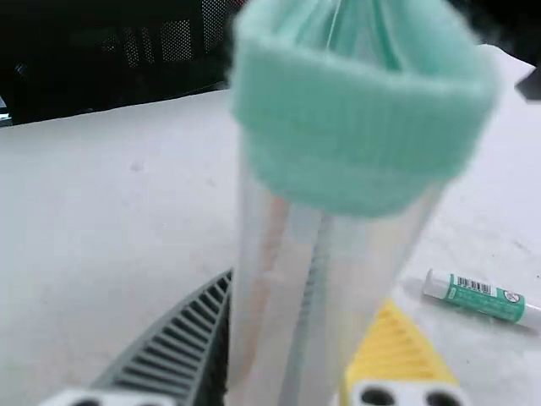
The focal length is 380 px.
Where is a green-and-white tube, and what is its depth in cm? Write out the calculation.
Location: (478, 295)
Opposite edges: (480, 313), (489, 284)
Size in pixels = √((489 − 480)² + (313 − 284)²) = 30 px
Actual size ≈ 2.1 cm
Depth = focal length × actual size ÷ size in pixels = 380 × 2.1 ÷ 30 = 26.6 cm
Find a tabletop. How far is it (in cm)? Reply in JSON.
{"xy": [101, 212], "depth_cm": 34.3}
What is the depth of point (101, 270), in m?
0.297
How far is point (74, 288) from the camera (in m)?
0.284
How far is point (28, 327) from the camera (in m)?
0.260
